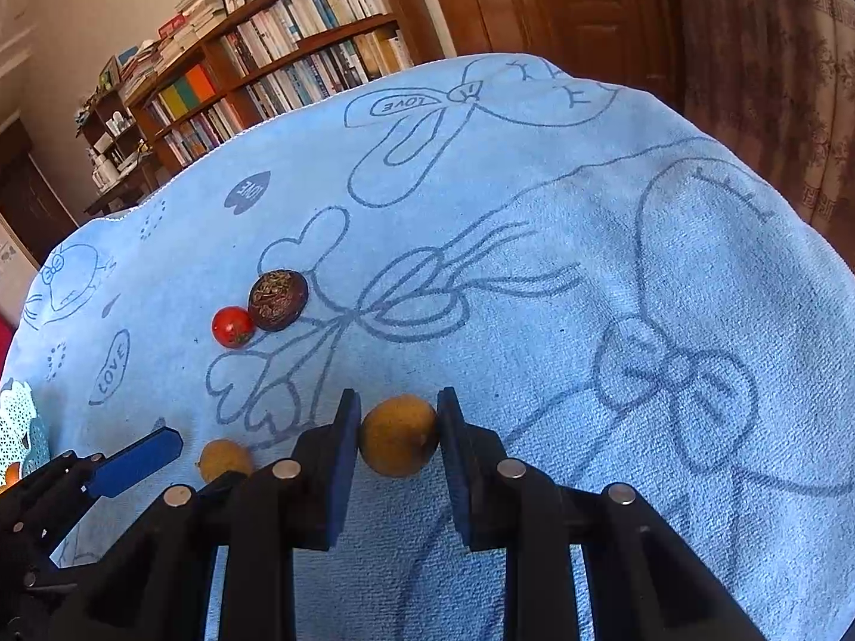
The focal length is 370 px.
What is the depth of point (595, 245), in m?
0.164
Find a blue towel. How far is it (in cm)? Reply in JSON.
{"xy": [509, 231], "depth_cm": 19.5}
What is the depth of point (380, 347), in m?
0.177
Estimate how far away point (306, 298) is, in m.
0.213
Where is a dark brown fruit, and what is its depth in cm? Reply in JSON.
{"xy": [281, 293], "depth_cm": 20.3}
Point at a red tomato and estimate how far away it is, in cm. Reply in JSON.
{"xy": [234, 328], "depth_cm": 20.2}
